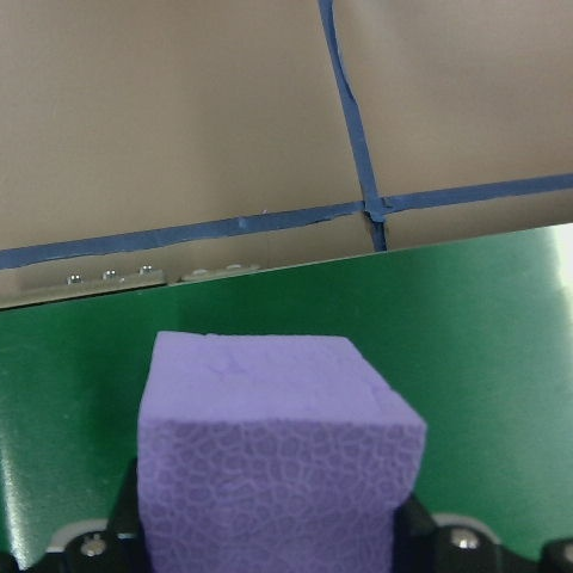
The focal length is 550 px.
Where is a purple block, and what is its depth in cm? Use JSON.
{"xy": [279, 450], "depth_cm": 12.4}
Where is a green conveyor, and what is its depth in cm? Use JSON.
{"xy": [474, 327], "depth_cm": 22.7}
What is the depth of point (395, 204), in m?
0.308
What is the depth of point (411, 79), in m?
0.323
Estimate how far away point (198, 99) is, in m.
0.300
